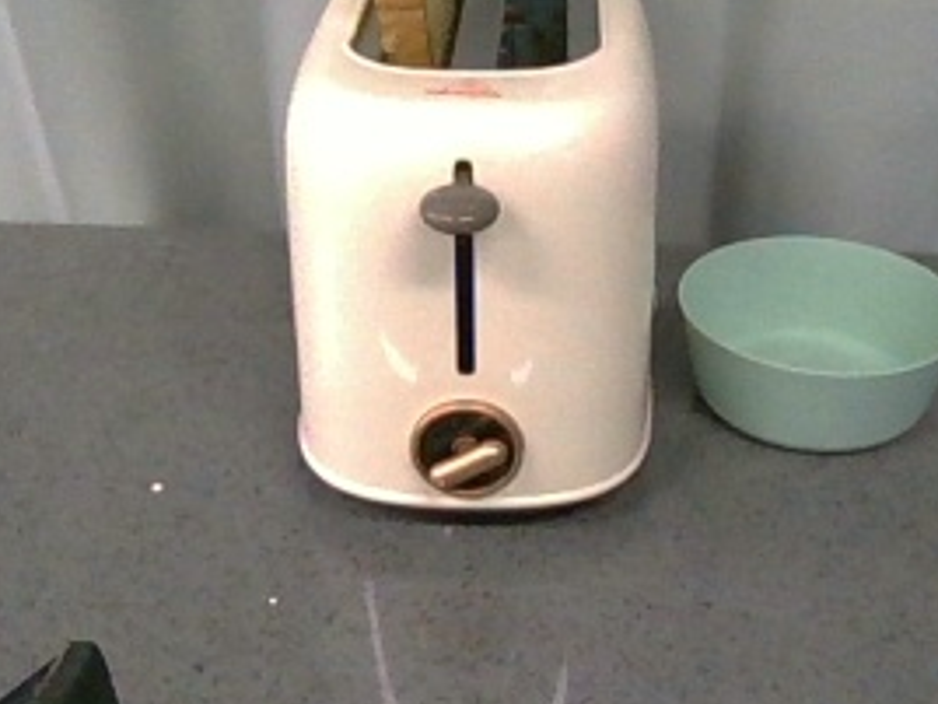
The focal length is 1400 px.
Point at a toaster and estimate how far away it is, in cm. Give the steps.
Pixel: (474, 197)
Edges: (288, 227), (652, 227)
Apparent size = 652 - 288 = 364 px
Real size ≈ 12.3 cm
Distance = focal length * real size / apparent size = 1400 * 12.3 / 364 = 47.3 cm
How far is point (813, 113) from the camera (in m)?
0.711
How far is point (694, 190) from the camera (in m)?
0.754
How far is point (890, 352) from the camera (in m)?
0.618
